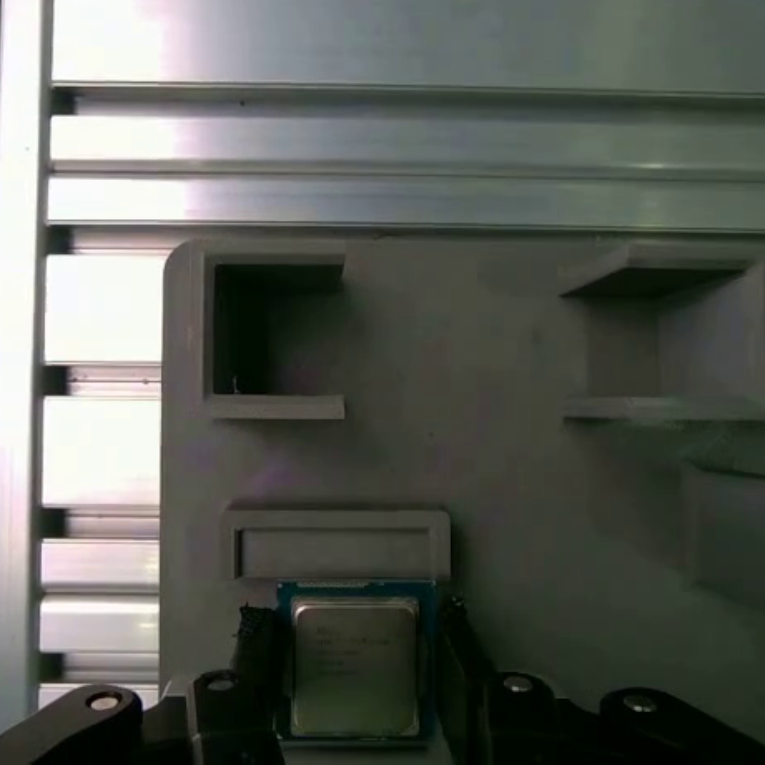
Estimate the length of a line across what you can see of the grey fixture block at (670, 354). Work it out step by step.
True size ≈ 3.9 cm
Edges: (669, 245), (672, 419)
Apparent size = √((672 − 669)² + (419 − 245)²) = 174 px
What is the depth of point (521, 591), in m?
0.178
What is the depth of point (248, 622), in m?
0.141
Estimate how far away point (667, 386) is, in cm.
17.4
